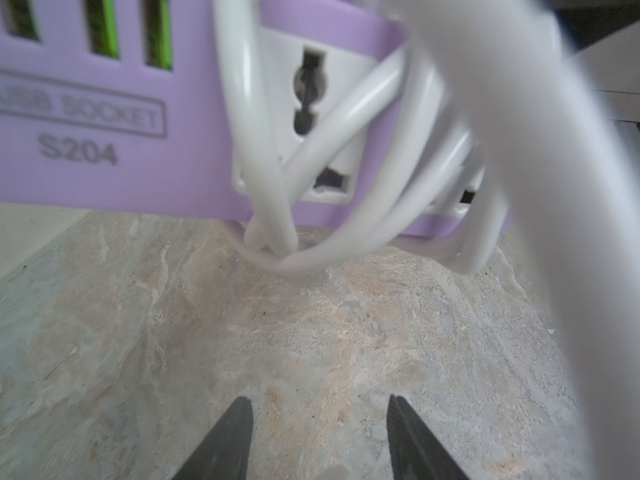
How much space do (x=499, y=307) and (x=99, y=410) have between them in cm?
38.5

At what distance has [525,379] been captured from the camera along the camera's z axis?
0.739 feet

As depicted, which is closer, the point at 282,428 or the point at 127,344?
the point at 282,428

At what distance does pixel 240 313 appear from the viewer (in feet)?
0.926

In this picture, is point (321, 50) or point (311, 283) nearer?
point (321, 50)

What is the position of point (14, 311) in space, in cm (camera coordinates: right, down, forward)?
(-34.8, 7.6, 30.4)

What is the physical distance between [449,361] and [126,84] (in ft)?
0.900

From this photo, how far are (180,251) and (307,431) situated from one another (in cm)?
25.3

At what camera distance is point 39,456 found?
0.693ft

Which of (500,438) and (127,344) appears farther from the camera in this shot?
(127,344)

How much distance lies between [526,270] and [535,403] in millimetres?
135

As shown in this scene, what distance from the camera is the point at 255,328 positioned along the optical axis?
0.270 metres

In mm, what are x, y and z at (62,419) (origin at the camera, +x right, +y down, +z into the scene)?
(-224, 146, 228)

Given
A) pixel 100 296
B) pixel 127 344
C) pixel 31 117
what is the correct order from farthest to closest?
1. pixel 100 296
2. pixel 127 344
3. pixel 31 117

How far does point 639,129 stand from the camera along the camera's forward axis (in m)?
0.455

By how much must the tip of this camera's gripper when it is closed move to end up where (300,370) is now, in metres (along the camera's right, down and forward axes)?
(-0.018, 0.058, 0.148)

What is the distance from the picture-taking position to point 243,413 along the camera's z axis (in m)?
0.083

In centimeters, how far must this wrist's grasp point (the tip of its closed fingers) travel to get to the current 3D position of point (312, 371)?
15.8

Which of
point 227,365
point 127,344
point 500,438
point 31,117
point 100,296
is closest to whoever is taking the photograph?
point 31,117

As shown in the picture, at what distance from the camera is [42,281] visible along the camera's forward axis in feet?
1.081

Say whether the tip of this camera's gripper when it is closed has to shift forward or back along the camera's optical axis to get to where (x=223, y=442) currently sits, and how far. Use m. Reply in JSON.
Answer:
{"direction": "back", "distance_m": 0.025}

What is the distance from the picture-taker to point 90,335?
278mm

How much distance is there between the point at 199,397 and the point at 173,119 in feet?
0.788

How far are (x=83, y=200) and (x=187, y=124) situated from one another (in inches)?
1.22

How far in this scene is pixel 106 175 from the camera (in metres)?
0.065

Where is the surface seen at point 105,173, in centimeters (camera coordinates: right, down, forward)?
(-5.1, -1.5, 6.5)

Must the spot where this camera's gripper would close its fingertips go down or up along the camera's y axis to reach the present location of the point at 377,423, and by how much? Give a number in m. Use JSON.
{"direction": "down", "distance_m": 0.084}
